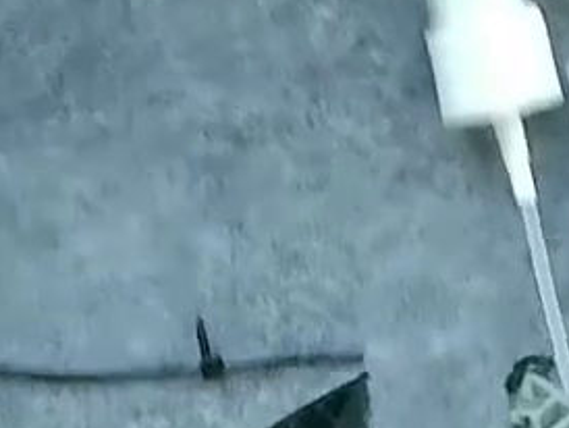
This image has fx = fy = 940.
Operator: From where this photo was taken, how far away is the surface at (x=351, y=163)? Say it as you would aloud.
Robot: Twenty centimetres.
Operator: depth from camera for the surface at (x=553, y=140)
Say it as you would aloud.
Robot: Eighteen centimetres.
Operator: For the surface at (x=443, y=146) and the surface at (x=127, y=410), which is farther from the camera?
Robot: The surface at (x=127, y=410).
